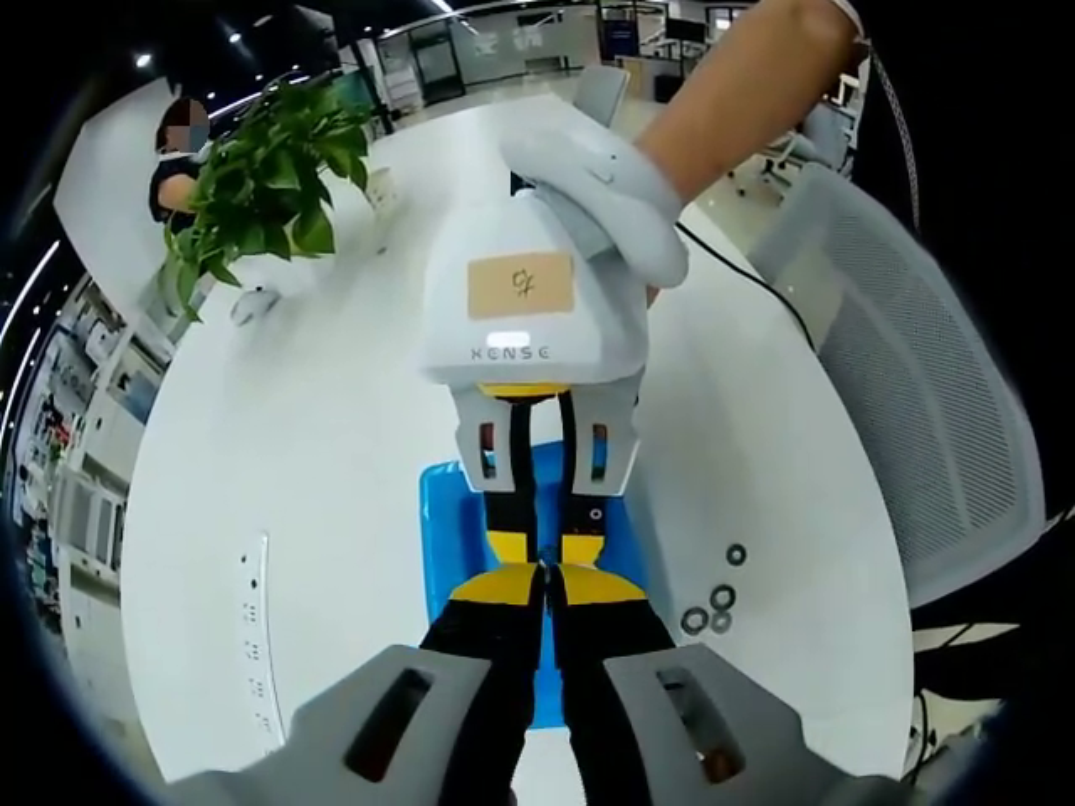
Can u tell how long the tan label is 1.0in.
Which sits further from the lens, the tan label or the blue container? The blue container.
